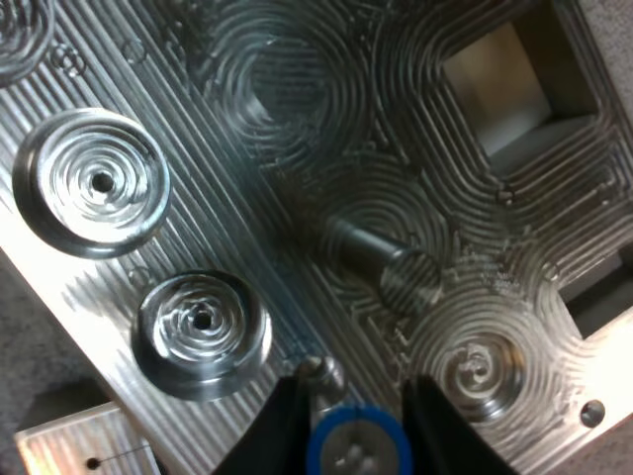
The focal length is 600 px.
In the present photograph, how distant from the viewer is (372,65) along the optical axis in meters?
0.17

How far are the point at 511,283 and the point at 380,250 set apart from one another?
67 mm

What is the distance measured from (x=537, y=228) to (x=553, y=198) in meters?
0.01

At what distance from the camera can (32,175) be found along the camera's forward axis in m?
0.16

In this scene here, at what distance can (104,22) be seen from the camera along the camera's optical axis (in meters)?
0.16

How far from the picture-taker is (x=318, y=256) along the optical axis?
18.2 centimetres

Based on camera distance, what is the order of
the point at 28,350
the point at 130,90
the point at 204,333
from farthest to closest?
1. the point at 28,350
2. the point at 204,333
3. the point at 130,90

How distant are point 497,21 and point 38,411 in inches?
7.89

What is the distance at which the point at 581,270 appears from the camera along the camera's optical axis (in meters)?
0.20

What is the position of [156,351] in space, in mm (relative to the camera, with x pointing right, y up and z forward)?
(-50, -31, 180)

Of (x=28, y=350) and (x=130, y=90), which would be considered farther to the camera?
(x=28, y=350)

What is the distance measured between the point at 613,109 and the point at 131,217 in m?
0.15

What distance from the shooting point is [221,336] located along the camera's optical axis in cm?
18.4

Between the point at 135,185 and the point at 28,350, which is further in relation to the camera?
the point at 28,350

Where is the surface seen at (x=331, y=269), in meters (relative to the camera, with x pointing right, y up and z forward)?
(0.002, -0.007, 0.184)

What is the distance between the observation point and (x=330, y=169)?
0.586ft

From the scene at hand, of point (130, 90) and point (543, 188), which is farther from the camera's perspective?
point (543, 188)

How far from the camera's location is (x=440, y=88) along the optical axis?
182 mm

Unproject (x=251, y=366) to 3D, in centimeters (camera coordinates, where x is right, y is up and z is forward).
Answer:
(-2.2, -3.6, 18.5)

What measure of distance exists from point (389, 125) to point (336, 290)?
0.05m

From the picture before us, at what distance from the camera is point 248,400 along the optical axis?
0.19 metres

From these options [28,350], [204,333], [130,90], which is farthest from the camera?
[28,350]

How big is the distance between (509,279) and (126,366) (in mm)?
123
